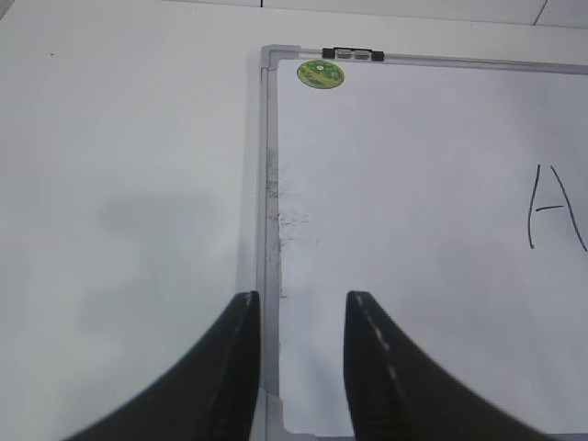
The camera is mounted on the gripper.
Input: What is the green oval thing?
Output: It looks like a green sticker or label with yellowish markings.
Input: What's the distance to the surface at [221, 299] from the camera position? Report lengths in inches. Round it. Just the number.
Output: 13
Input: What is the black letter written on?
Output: It is written on a whiteboard with a grey frame.
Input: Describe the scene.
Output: A whiteboard with a grey frame fills the right side of the view, with a green oval sticker near its top and a black letter A drawn at the right. A plain pale surface lies to the left. Two dark gripper fingers reach in from the bottom.
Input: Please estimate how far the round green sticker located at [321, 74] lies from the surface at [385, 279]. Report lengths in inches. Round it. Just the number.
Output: 10
